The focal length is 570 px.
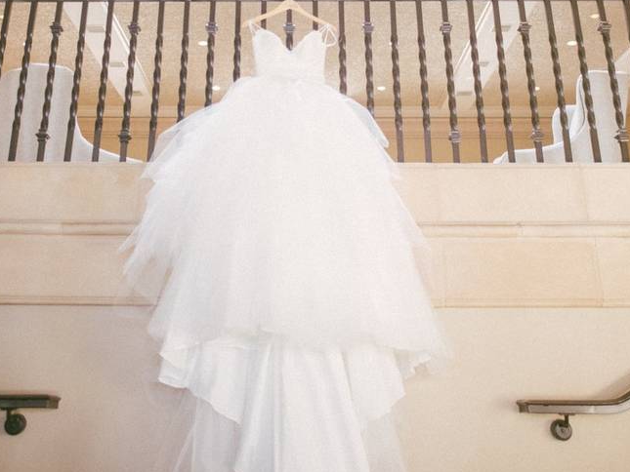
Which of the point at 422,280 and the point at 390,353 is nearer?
the point at 390,353

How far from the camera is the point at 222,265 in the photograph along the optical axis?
1.60 meters

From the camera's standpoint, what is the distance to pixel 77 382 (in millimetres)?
2096

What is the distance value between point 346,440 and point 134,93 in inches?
318

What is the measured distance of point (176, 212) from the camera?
1.81 meters

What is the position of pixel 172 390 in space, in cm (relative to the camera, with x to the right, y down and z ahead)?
(-53, 58, 208)

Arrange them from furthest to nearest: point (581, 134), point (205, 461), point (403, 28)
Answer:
point (403, 28) > point (581, 134) > point (205, 461)

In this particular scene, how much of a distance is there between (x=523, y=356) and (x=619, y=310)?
17.4 inches

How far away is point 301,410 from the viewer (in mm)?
1569

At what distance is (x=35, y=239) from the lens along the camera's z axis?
2.23m

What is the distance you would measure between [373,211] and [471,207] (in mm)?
728

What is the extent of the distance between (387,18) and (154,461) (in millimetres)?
6259

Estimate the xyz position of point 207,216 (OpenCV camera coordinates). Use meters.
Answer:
(-0.33, -0.06, 1.70)

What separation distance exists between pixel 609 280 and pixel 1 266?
7.91ft

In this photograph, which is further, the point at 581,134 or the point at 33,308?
the point at 581,134

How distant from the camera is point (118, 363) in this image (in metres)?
2.12

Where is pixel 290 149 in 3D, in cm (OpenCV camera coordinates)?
(-8, -27, 179)

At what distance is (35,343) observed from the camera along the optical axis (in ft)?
7.02

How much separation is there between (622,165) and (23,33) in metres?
6.96

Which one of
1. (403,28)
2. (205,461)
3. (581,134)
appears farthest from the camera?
(403,28)

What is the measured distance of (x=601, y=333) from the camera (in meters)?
2.25

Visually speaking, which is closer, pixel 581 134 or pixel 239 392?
pixel 239 392

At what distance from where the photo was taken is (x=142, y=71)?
8028 millimetres
